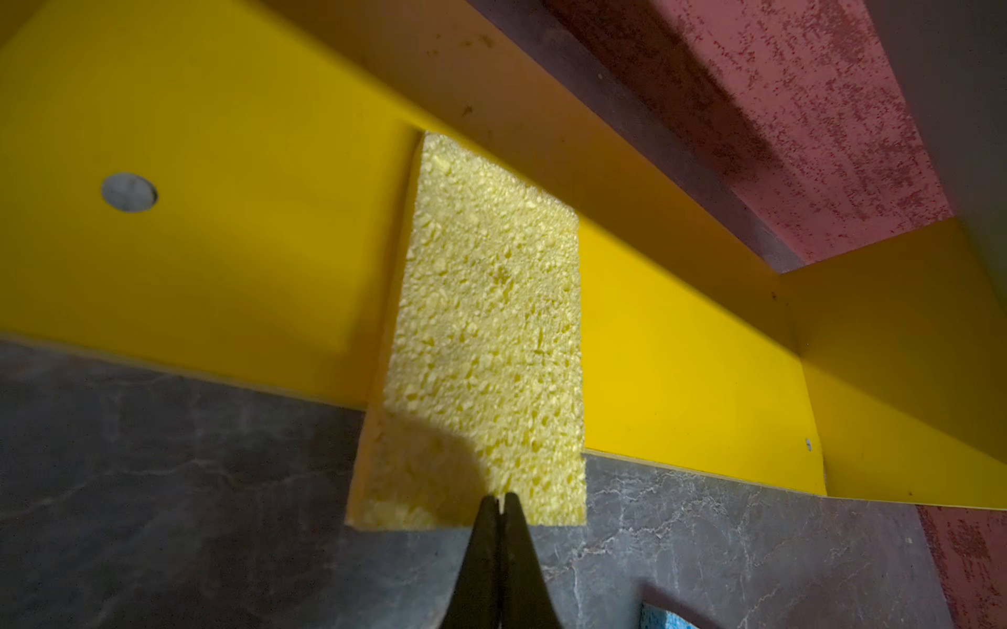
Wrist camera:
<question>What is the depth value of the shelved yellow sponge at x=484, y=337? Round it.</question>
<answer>Its depth is about 0.12 m.</answer>
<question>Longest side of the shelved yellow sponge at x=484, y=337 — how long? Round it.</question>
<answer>About 0.12 m, I think.</answer>
